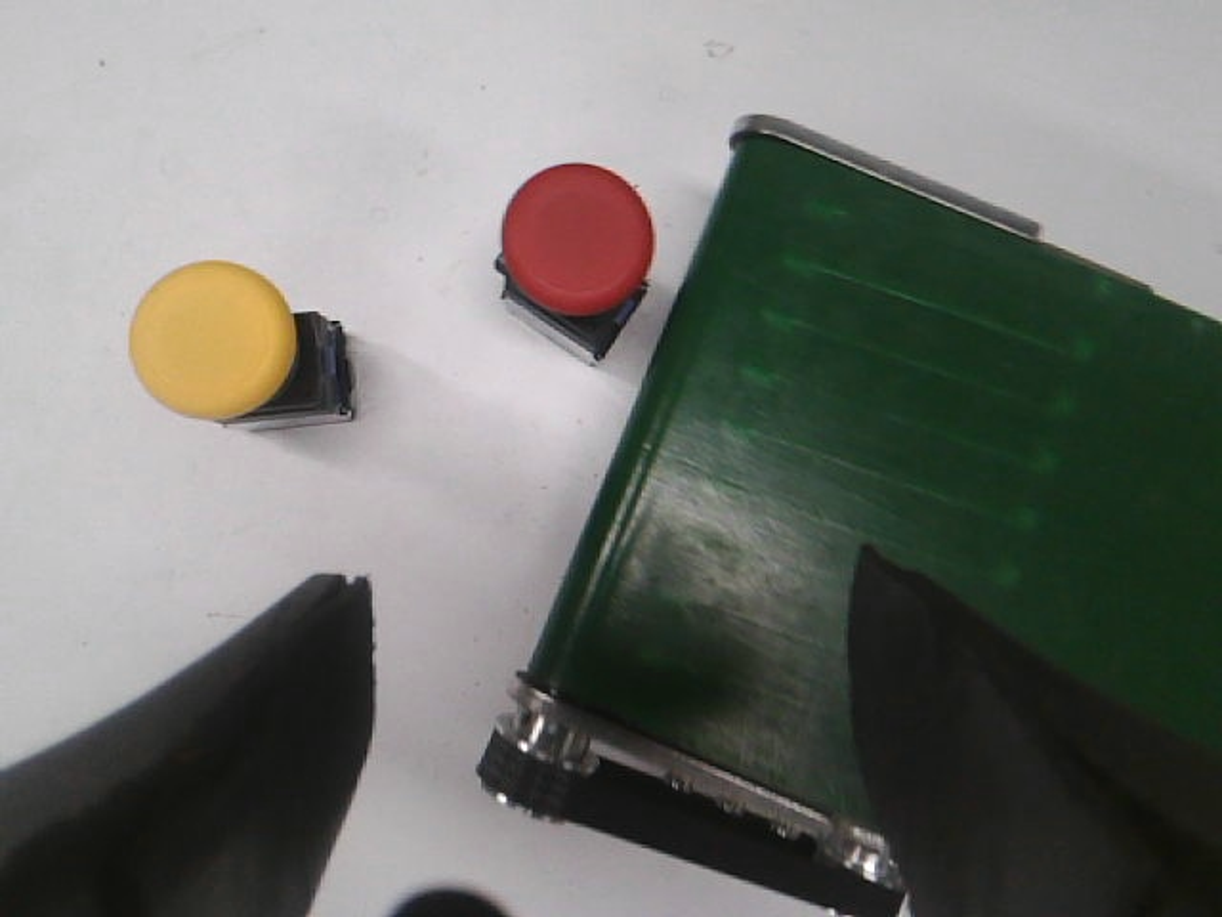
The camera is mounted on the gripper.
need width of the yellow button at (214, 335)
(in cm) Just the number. 3.8
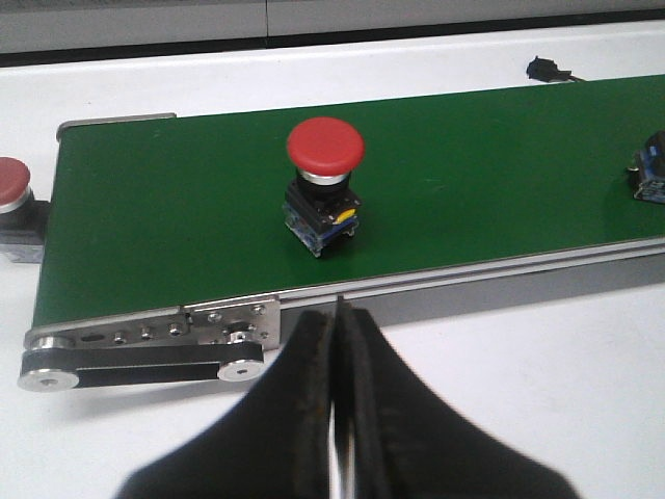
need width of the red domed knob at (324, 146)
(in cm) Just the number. 3.7
